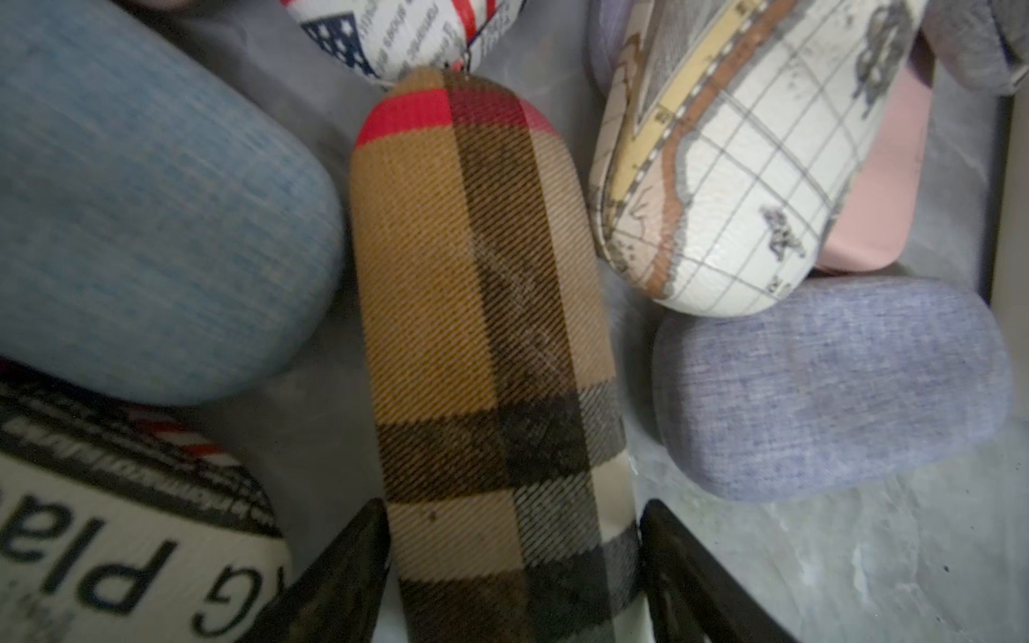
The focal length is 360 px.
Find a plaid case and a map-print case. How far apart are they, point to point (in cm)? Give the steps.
Plaid case: pixel (478, 289), depth ≈ 7.5 cm
Map-print case: pixel (717, 184), depth ≈ 7.9 cm
Gap across the image ≈ 5.6 cm
Depth gap = 7.9 - 7.5 = 0.4 cm
Distance = sqrt(gap across the image^2 + depth gap^2) = sqrt(5.6^2 + 0.4^2) = 5.6 cm
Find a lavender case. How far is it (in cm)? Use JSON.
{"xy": [824, 385], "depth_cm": 10.9}
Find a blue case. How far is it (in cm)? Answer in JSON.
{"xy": [156, 223], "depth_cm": 6.3}
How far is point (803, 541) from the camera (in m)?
0.150
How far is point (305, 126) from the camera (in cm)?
10.1
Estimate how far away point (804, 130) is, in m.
0.077
